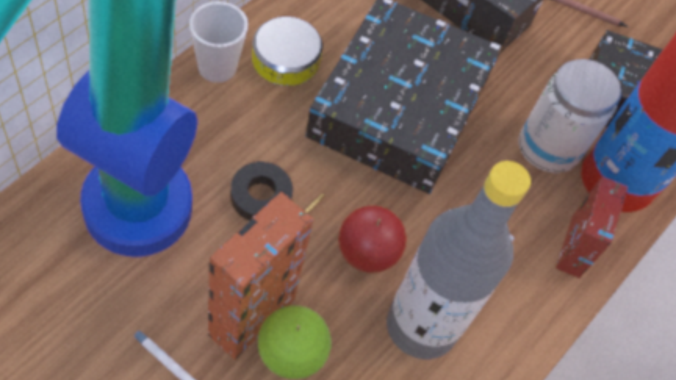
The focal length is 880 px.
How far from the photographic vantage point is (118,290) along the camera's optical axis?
0.91m

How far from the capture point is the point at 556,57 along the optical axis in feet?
3.77

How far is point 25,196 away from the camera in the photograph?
94.8 centimetres

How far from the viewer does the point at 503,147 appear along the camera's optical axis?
3.498 ft

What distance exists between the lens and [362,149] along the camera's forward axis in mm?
1005

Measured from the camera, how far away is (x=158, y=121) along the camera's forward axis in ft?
2.56

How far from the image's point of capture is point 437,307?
80.9 centimetres

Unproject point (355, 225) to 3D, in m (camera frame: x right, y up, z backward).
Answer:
(0.018, -0.037, -0.917)

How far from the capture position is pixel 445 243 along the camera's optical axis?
0.75 m

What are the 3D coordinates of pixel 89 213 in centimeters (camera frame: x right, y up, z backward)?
(-26.1, -2.5, -91.0)

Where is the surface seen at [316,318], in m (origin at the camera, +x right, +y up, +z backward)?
(-0.021, -0.125, -0.863)

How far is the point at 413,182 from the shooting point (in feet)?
3.32
